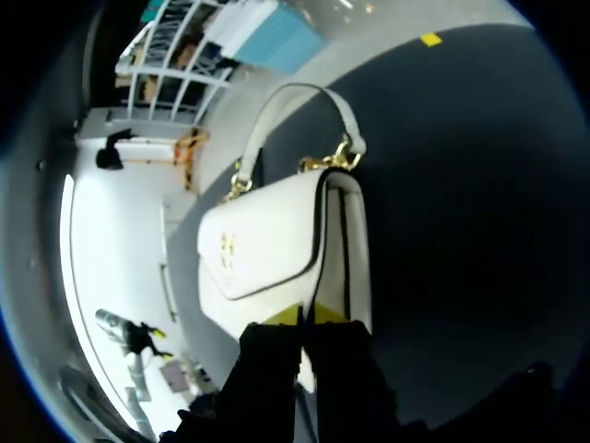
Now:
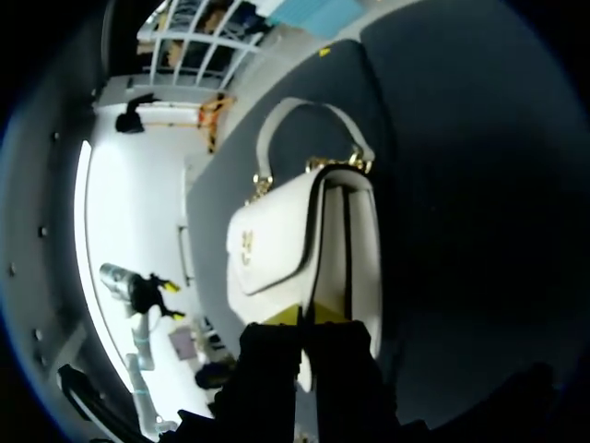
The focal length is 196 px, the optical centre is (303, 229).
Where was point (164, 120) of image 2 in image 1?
[142, 157]
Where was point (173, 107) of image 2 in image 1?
[150, 143]
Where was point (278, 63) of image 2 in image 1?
[246, 100]
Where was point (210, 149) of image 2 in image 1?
[187, 186]
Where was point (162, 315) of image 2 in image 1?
[154, 354]
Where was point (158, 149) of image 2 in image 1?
[137, 187]
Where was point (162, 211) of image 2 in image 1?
[144, 249]
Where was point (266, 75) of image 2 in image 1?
[236, 112]
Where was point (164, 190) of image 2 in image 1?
[145, 228]
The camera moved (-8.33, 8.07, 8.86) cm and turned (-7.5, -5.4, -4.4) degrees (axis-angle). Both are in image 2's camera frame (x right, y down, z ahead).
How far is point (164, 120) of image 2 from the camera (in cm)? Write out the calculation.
Match in image 1: (142, 157)
Lens distortion: too large to triangulate
Depth by eye ≈ 213.3 cm
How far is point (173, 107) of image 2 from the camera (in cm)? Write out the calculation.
Match in image 1: (150, 143)
Lens distortion: too large to triangulate
Depth by eye ≈ 214.8 cm
